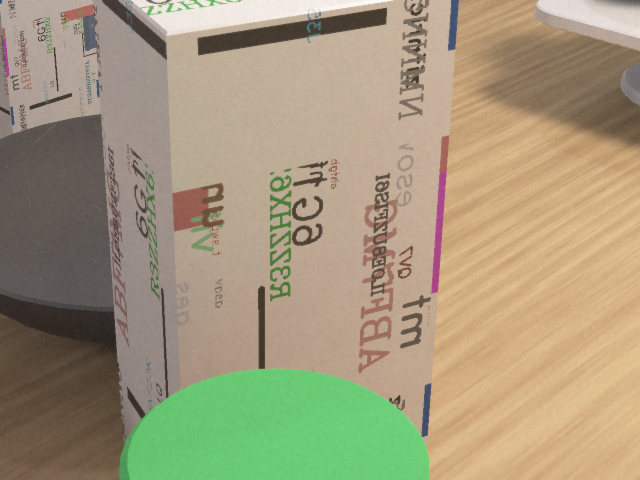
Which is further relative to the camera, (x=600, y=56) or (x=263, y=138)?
(x=600, y=56)

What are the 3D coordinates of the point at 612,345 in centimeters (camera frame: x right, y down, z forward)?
(11.9, 4.3, 54.2)

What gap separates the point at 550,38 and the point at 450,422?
1.378ft

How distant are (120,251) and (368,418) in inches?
5.17

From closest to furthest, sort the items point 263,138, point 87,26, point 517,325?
point 263,138
point 517,325
point 87,26

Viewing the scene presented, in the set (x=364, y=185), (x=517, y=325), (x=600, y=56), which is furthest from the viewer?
(x=600, y=56)

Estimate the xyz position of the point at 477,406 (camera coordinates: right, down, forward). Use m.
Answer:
(0.060, 0.063, 0.504)

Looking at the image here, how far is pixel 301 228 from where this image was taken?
39.9cm

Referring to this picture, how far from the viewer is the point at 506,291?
578 mm

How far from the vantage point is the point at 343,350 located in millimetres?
429

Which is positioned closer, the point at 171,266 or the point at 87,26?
the point at 171,266

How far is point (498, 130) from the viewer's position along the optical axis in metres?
0.726

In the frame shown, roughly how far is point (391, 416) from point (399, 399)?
0.385 ft

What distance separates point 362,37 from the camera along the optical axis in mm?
378

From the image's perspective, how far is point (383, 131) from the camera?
1.302 feet

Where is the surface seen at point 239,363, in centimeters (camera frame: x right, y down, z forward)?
(-2.5, 3.8, 41.1)

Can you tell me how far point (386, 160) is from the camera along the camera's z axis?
1.320ft

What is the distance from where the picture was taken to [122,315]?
0.446 m

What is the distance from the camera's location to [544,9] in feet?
2.315

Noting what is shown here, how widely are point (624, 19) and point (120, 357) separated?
36.2 cm

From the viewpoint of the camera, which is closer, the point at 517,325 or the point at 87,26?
the point at 517,325

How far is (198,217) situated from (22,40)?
0.310m

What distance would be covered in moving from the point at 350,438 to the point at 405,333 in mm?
115
